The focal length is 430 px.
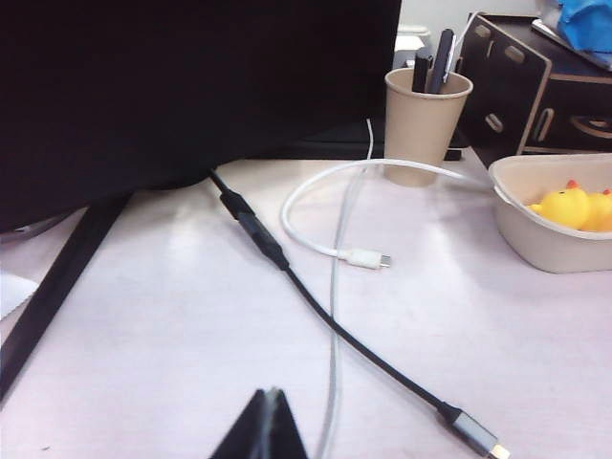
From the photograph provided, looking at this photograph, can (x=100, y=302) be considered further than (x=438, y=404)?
Yes

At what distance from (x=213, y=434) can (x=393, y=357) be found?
10.7cm

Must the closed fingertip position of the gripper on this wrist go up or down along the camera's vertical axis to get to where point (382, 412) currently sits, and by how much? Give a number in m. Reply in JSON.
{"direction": "down", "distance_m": 0.057}

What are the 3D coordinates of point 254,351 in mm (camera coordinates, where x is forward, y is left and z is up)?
(255, 35, -71)

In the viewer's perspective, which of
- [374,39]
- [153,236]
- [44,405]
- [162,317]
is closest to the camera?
[44,405]

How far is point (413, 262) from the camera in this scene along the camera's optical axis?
32.5 centimetres

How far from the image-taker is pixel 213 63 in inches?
11.41

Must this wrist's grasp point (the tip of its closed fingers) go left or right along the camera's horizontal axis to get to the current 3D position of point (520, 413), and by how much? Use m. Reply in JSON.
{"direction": "right", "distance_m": 0.118}

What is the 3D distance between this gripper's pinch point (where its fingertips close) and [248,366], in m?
0.16

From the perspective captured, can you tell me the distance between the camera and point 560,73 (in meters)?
0.35

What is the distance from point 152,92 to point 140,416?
0.623ft

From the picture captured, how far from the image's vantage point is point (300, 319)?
276 mm

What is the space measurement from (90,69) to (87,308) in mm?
145

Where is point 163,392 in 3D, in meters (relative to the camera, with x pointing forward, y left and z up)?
(0.232, 0.080, -0.086)

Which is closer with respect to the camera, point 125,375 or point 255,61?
point 125,375

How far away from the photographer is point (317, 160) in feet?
1.48

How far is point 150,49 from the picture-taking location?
0.852ft

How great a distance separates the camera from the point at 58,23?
22.3 centimetres

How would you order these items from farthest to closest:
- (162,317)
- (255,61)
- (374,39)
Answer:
(374,39)
(255,61)
(162,317)

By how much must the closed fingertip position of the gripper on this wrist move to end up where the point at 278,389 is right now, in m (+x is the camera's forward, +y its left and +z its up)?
(0.141, 0.010, -0.048)

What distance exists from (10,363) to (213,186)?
0.21 metres

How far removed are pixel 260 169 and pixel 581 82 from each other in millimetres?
285

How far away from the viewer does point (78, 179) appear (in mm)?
278

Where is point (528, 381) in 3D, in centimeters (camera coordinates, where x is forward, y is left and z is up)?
(24.6, -12.1, -8.5)

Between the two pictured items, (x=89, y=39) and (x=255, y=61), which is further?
(x=255, y=61)

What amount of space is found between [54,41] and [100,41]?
0.02m

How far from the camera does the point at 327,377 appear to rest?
0.797ft
